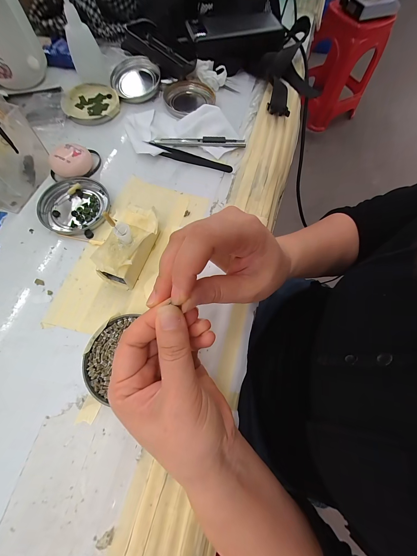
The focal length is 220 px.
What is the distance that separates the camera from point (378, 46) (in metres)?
1.279

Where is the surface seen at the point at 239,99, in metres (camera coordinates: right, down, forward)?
(0.051, -0.289, 0.361)

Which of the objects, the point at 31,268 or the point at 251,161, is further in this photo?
the point at 251,161

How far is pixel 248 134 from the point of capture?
0.328 m

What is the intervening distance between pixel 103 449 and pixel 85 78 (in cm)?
49.9

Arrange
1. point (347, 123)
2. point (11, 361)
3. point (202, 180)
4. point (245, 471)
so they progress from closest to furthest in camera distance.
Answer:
point (245, 471), point (11, 361), point (202, 180), point (347, 123)

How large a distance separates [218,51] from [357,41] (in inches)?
57.34

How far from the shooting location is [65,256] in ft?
0.815

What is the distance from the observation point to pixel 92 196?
277 millimetres

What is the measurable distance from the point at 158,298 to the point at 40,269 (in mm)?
181

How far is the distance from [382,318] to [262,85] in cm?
40.8

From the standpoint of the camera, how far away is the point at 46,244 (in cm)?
25.2

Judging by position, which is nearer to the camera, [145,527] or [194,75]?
[145,527]

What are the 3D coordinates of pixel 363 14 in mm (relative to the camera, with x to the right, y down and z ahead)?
(746, -1268, 1071)

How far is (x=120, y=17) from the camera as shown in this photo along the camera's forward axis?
1.293 feet

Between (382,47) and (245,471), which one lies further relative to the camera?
(382,47)

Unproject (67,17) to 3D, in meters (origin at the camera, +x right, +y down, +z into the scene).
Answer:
(-0.185, -0.341, 0.291)

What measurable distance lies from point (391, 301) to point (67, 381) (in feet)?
0.934

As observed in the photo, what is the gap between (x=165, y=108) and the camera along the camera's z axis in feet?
1.103

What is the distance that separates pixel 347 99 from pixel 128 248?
1.947 meters

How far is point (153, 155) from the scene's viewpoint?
0.300 metres

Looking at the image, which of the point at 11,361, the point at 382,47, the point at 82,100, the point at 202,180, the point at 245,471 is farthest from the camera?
the point at 382,47

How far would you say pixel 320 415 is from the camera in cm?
18.1
